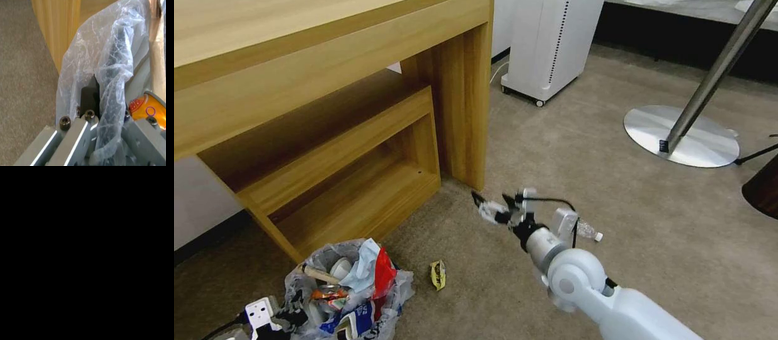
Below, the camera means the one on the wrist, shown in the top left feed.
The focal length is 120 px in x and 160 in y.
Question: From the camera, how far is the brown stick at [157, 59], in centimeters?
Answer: The camera is 14.4 cm from the brown stick at [157, 59].

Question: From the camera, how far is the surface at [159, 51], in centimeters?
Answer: The camera is 14.2 cm from the surface at [159, 51].

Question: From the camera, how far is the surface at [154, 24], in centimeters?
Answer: The camera is 13.7 cm from the surface at [154, 24].

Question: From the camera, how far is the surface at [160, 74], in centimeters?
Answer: The camera is 14.7 cm from the surface at [160, 74].

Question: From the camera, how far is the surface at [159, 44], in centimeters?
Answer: The camera is 13.9 cm from the surface at [159, 44].

